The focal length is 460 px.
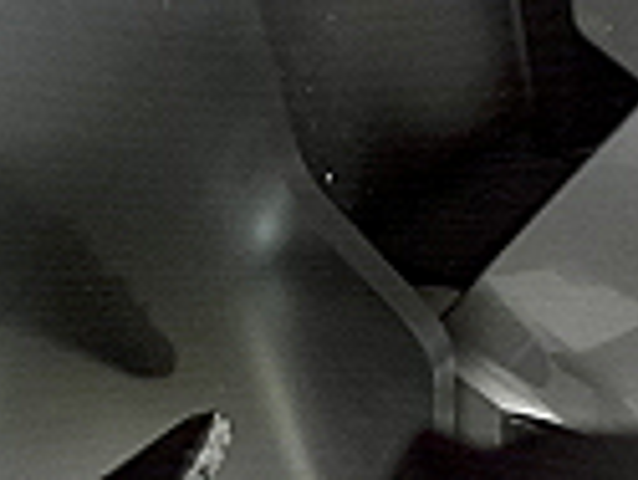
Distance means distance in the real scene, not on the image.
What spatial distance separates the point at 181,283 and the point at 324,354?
54 mm

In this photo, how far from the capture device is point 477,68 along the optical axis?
0.803 ft

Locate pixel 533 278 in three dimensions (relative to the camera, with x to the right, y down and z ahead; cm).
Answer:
(6.0, 1.1, 13.5)

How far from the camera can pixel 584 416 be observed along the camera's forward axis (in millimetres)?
137

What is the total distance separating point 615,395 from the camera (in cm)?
13.1

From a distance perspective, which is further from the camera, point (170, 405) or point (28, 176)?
point (170, 405)

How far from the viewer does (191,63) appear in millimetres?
119

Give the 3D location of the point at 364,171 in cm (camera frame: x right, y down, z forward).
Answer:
(2.0, -3.1, 20.9)

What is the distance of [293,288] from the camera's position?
14.7cm

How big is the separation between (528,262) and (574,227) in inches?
0.57

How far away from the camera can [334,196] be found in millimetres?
197

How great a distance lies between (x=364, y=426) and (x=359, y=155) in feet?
0.367

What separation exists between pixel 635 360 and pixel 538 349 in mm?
23

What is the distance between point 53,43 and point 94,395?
8.8 centimetres

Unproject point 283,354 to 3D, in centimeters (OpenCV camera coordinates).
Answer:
(-1.2, 3.9, 15.2)

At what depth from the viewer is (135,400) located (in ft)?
0.411

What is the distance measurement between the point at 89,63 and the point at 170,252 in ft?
0.168

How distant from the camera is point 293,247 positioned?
5.70 inches

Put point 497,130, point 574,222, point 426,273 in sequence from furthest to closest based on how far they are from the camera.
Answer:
point 497,130 > point 426,273 > point 574,222

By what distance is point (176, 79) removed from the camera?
0.117 meters

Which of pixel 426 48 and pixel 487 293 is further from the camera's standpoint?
pixel 426 48

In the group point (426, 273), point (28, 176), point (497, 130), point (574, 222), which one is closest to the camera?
point (28, 176)
